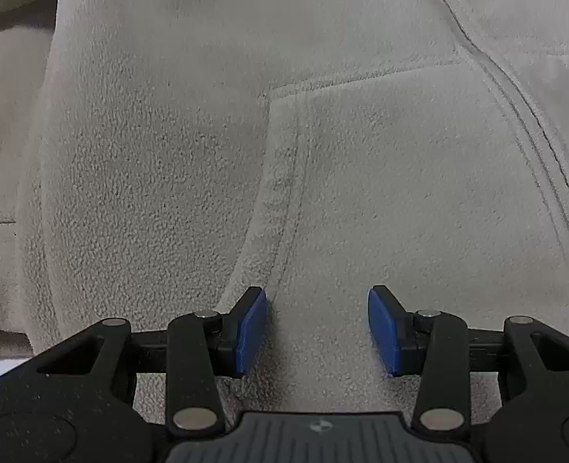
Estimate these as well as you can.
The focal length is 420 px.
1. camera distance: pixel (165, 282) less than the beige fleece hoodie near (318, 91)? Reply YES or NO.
YES.
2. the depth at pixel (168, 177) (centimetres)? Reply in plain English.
The estimated depth of pixel (168, 177) from the camera is 17.5 cm.
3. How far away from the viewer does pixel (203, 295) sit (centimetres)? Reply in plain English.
Pixel (203, 295) lies at roughly 16.5 cm from the camera.
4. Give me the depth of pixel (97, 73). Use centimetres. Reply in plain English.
The range from the camera to pixel (97, 73) is 17.7 cm.
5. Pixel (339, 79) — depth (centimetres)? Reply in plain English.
Measured from the camera, pixel (339, 79) is 20.4 cm away.
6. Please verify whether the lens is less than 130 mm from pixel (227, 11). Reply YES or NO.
NO.
